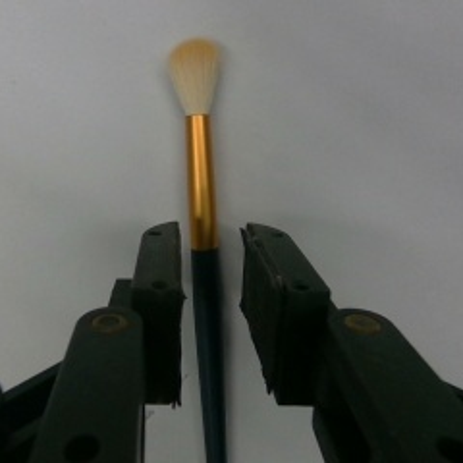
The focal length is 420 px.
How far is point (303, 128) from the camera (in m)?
0.112
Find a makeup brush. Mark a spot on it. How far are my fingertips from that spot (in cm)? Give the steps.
Where the fingertips would meet: at (209, 255), depth ≈ 11.2 cm
Makeup brush: at (193, 58), depth ≈ 10.3 cm
Ahead = object depth - fingertip depth = 10.3 - 11.2 = -0.9 cm
Right of the fingertips ≈ -0.5 cm
Down from the fingertips ≈ -4.9 cm
Straight-line distance = sqrt(ahead^2 + right^2 + down^2) = sqrt((-0.9)^2 + (-0.5)^2 + (-4.9)^2) = 5.0 cm
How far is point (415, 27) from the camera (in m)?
0.105
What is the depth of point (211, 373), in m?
0.113
